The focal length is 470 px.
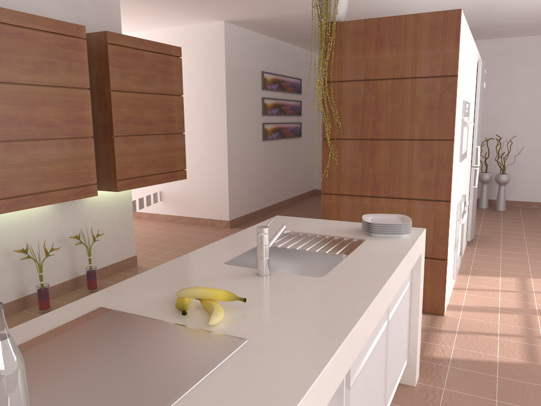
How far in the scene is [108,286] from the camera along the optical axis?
3880mm

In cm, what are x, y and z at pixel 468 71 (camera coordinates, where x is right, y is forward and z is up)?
(158, 374, 105)

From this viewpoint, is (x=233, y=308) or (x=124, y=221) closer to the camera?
(x=233, y=308)

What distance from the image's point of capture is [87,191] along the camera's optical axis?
3.38 metres

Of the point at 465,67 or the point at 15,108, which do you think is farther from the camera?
the point at 465,67

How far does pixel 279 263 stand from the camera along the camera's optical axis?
2.05m

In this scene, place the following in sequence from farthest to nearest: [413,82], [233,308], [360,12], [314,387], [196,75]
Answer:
[196,75] → [360,12] → [413,82] → [233,308] → [314,387]

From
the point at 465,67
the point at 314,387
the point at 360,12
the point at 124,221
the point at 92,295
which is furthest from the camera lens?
the point at 360,12

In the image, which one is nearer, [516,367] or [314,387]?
[314,387]

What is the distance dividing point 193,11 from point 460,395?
14.5ft

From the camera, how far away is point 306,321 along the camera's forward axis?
1.26 meters

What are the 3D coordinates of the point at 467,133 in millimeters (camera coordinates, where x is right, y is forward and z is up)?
(1661, 3945, 585)

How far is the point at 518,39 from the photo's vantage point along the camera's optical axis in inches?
268

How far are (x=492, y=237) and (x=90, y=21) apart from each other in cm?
467

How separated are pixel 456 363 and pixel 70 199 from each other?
2.67m

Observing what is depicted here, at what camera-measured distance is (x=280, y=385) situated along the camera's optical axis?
0.96m

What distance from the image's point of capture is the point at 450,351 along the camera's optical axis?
2731mm

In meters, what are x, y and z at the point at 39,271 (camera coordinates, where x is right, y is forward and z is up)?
(-1.63, 3.30, -0.49)

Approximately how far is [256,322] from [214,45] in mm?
4925

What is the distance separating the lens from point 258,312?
1.33 metres

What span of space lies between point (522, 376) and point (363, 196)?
1.47 m

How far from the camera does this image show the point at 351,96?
3.26 metres

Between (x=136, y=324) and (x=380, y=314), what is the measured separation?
0.76m
